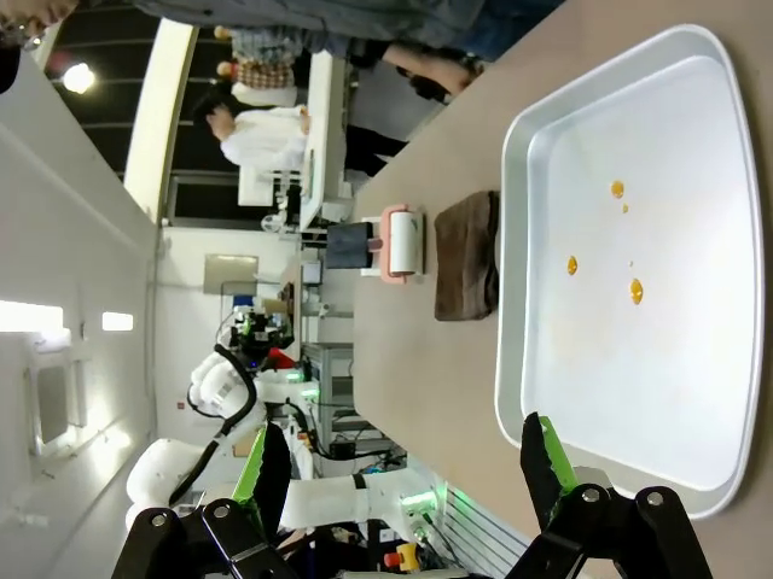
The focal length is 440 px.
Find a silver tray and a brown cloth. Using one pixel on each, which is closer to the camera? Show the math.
Silver tray: at (645, 386), depth ≈ 30.7 cm
Brown cloth: at (465, 228), depth ≈ 59.0 cm
Depths: 30.7 < 59.0
Answer: silver tray
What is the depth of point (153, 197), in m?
5.430
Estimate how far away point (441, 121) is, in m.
0.695
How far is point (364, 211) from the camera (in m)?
1.130
